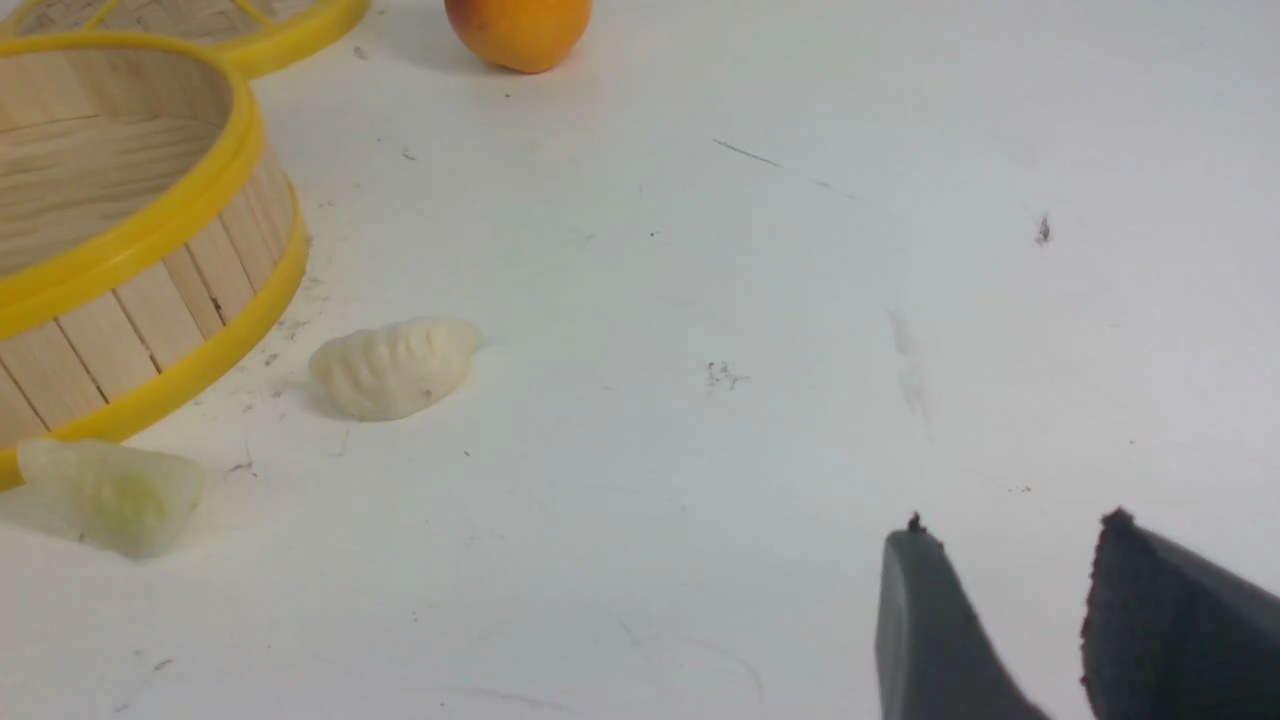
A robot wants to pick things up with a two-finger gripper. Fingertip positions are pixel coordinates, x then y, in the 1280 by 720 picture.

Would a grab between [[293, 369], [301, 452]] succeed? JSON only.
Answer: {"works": false, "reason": "slips"}

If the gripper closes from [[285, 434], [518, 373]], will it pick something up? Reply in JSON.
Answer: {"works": false, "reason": "slips"}

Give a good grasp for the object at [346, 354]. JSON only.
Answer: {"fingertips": [[285, 394], [510, 342]]}

